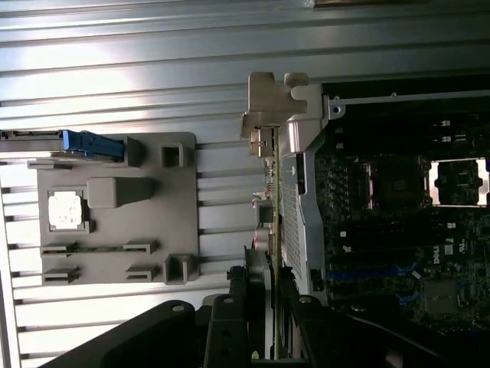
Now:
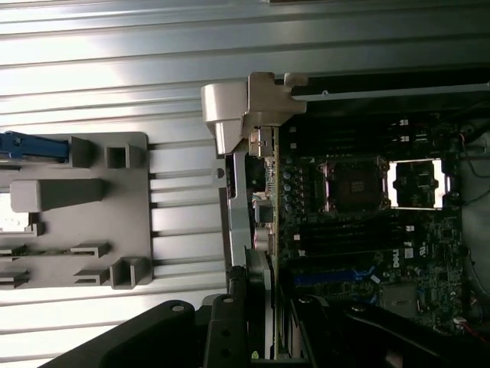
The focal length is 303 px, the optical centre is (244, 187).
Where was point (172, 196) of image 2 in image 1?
[218, 195]
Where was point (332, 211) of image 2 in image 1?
[375, 208]
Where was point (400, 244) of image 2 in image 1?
[441, 240]
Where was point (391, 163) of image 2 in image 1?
[433, 163]
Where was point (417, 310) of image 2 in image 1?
[457, 305]
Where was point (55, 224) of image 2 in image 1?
[105, 222]
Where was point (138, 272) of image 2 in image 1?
[188, 269]
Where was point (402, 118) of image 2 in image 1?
[444, 119]
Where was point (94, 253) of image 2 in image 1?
[146, 250]
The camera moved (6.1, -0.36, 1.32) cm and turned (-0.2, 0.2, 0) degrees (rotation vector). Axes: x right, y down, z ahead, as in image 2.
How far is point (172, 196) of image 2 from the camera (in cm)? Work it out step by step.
In image 1: (218, 195)
Lens distortion: small
With the camera's turn undone = (218, 195) rotated by (0.2, -0.2, 0) degrees = (217, 194)
Shift in x = 217 - 172 = 45 px
Pixels from centre = 217 - 244 = -27 px
Depth = (focal length * move right - pixels from centre * move ahead) / shift = (303 * 6.1 - (-27) * 1.32) / 45 = (1848.3 - (-35.64)) / 45 = 1883.94 / 45 = 41.9 cm
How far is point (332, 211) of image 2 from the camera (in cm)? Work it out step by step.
In image 1: (375, 208)
Lens distortion: small
With the camera's turn undone = (375, 208) rotated by (0.2, -0.2, 0) degrees = (374, 207)
Shift in x = 374 - 332 = 42 px
Pixels from centre = 374 - 244 = 130 px
Depth = (focal length * move right - pixels from centre * move ahead) / shift = (303 * 6.1 - 130 * 1.32) / 42 = (1848.3 - 171.6) / 42 = 1676.7 / 42 = 39.9 cm
